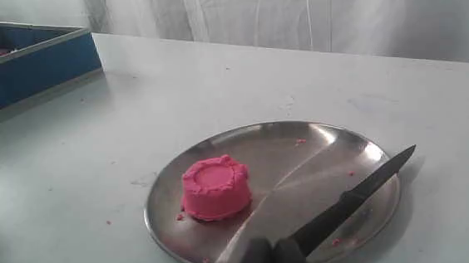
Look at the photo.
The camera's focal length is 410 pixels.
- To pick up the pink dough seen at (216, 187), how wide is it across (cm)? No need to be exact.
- 7 centimeters
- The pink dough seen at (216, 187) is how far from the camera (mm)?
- 409 millimeters
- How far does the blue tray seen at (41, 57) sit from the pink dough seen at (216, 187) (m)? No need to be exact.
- 0.61 meters
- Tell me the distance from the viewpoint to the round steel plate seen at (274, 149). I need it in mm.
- 528 millimeters
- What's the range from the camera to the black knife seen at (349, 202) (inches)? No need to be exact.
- 16 inches
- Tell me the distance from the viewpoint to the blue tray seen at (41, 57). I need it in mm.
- 817 millimeters
